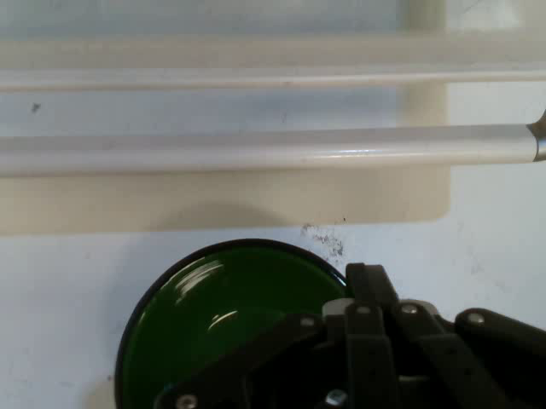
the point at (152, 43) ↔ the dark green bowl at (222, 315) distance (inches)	8.3
